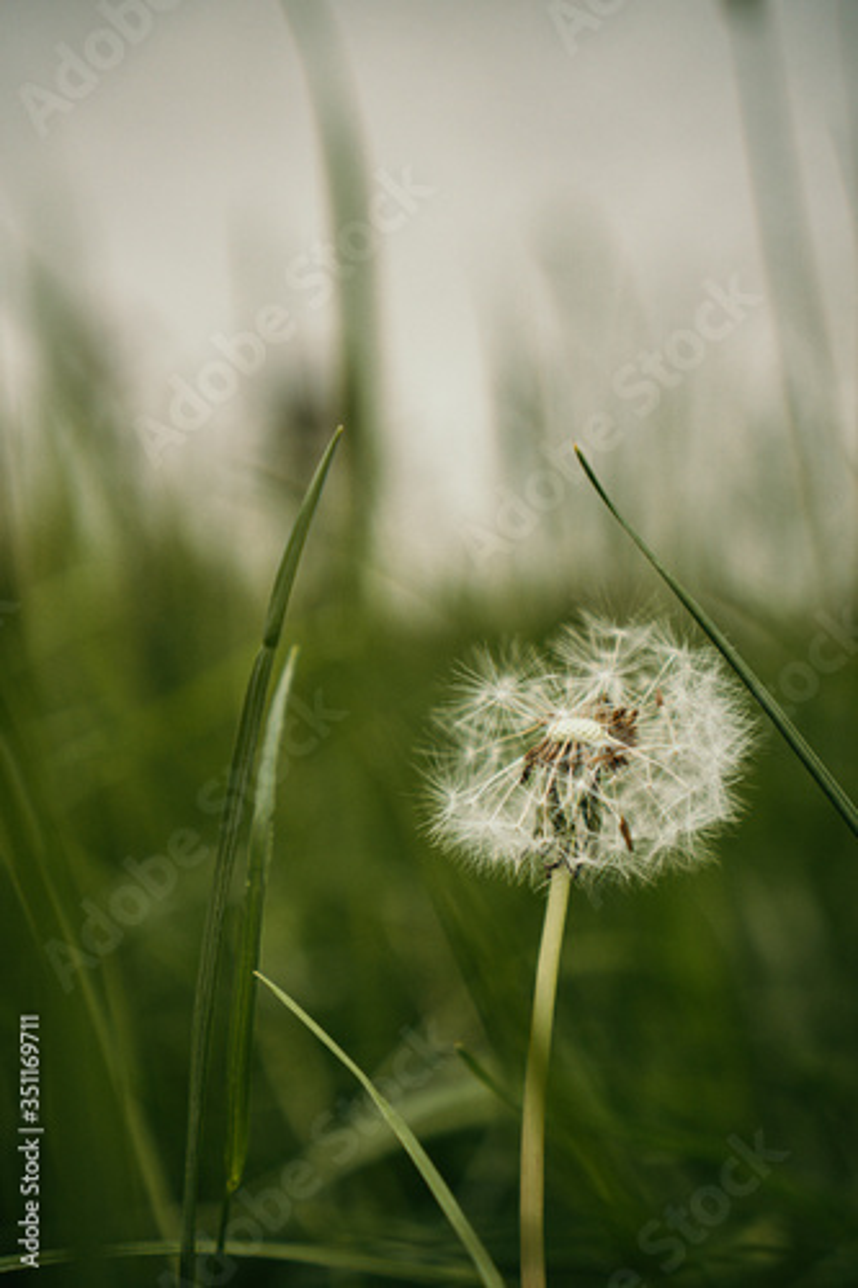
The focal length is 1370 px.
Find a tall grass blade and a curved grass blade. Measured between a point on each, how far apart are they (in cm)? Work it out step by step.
Tall grass blade: pixel (228, 853), depth ≈ 16.8 cm
Curved grass blade: pixel (251, 944), depth ≈ 16.9 cm
Gap across the image ≈ 1.2 cm
Depth gap = 16.9 - 16.8 = 0.1 cm
Straight-line distance = √(gap across the image² + depth gap²) = √(1.2² + 0.1²) = 1.2 cm
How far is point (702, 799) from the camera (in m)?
0.21
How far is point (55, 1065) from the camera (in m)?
0.17
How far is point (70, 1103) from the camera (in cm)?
17.1
